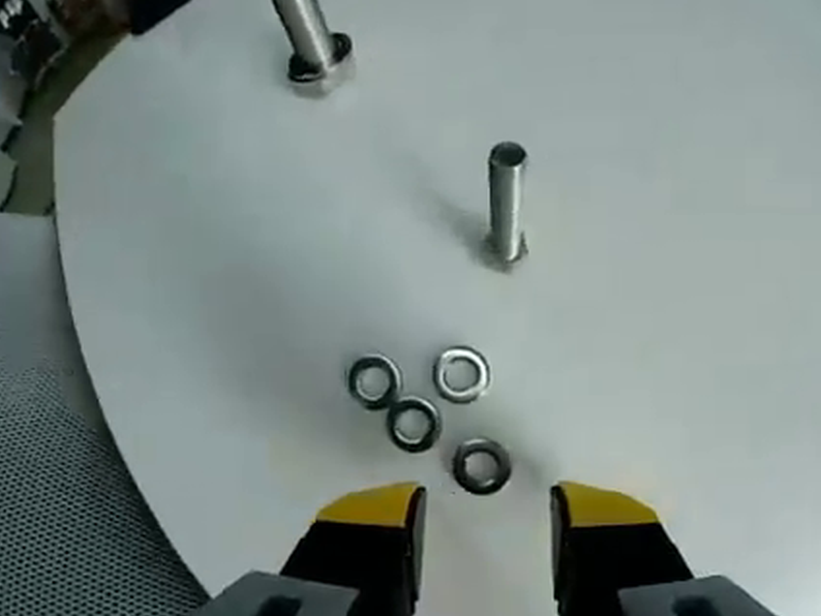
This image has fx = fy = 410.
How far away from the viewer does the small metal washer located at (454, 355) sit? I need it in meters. 0.14 meters
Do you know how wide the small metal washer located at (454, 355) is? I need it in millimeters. 19 millimeters
